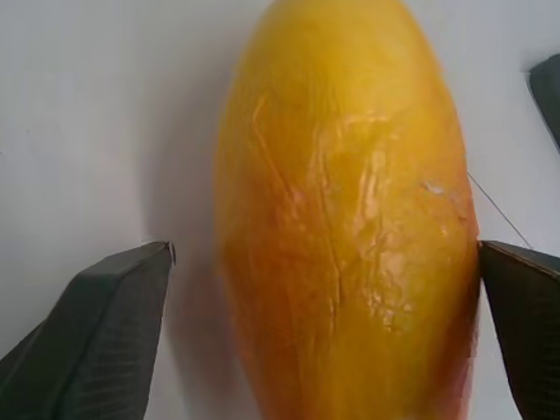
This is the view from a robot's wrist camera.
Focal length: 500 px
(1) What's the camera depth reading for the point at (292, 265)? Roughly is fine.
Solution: 7 cm
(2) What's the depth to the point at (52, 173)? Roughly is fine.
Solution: 11 cm
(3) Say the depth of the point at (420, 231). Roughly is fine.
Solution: 8 cm
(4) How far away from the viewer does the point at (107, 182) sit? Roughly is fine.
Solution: 12 cm
